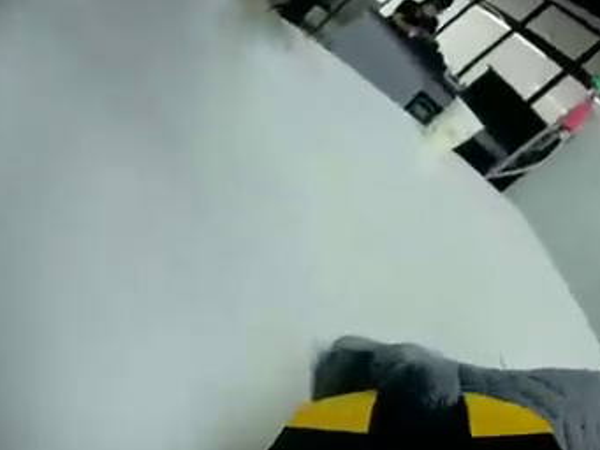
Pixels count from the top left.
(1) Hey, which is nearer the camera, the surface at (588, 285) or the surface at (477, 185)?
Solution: surface at (477, 185)
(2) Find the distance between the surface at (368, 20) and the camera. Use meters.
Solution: 2.29
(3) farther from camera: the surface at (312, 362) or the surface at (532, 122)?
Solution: surface at (532, 122)
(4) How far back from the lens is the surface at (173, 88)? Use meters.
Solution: 0.19
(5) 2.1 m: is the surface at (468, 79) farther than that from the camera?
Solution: yes
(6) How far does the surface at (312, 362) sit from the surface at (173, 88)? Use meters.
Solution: 0.16
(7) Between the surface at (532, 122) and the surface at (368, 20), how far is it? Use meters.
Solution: 1.81
